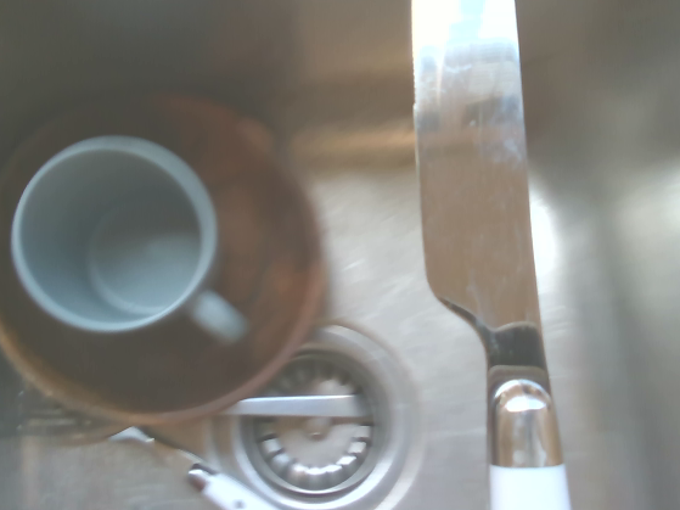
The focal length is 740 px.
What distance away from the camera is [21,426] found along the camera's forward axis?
1.363ft

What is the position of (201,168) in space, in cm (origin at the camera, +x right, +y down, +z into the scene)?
(-8.1, -5.1, 43.4)

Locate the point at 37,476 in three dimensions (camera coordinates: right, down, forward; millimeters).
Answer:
(-164, 120, 410)

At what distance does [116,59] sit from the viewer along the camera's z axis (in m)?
0.389

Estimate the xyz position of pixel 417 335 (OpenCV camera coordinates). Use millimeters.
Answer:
(45, 47, 429)

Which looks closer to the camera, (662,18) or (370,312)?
(662,18)

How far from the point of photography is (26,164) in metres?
0.402

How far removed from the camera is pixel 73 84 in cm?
39.9

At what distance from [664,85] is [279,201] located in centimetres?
21.0

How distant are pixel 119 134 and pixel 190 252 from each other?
0.277 ft

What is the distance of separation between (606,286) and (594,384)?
55mm

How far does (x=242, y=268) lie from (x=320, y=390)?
86 millimetres

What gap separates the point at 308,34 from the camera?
38.6 cm

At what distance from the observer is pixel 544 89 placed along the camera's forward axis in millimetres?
425

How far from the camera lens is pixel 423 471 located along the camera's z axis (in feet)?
1.362

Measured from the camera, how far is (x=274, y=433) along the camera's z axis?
43.3cm

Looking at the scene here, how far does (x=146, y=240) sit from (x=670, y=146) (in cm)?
27.0

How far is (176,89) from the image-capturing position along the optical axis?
42.6 centimetres

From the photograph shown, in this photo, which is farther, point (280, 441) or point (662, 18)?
point (280, 441)

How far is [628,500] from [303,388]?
18.9cm

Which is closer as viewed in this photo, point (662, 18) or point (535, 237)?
point (662, 18)
